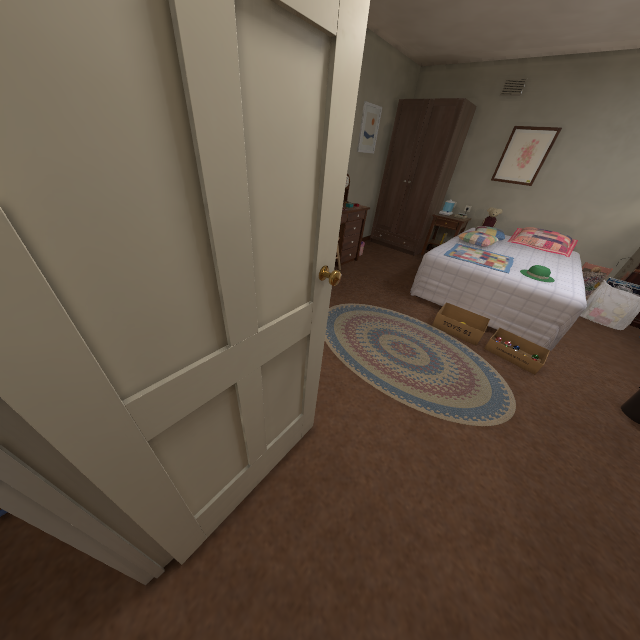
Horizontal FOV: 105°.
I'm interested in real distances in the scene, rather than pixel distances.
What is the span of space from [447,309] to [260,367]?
7.814 ft

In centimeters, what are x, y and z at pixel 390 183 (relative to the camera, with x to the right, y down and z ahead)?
(113.0, -218.7, 388.5)

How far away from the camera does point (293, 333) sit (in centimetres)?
84.2

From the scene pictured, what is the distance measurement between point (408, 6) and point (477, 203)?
97.35 inches

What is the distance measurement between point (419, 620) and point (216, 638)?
2.344 feet

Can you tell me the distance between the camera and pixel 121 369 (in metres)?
0.457

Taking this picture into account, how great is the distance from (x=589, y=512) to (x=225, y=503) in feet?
5.813

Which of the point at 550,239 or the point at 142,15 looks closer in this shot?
the point at 142,15

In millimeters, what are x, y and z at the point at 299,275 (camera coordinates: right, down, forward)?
(-64, -138, 751)

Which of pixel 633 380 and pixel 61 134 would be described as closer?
pixel 61 134

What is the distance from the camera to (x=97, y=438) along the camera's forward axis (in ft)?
1.523

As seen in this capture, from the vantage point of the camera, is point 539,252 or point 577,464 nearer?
point 577,464

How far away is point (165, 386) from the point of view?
1.746ft

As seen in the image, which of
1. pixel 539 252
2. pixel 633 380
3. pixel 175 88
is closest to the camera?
pixel 175 88

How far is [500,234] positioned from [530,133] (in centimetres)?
131.9

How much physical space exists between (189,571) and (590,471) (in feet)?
6.904

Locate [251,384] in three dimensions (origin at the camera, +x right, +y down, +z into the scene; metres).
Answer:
(-0.220, 0.207, 0.780)

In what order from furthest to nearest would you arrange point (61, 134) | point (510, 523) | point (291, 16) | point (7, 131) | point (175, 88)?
point (510, 523) > point (291, 16) > point (175, 88) > point (61, 134) > point (7, 131)

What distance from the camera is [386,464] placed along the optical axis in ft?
4.325

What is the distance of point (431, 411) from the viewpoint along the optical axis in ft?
5.299

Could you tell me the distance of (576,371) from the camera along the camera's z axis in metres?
2.085

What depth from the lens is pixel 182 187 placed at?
0.406 meters

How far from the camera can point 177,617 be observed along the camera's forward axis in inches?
33.11
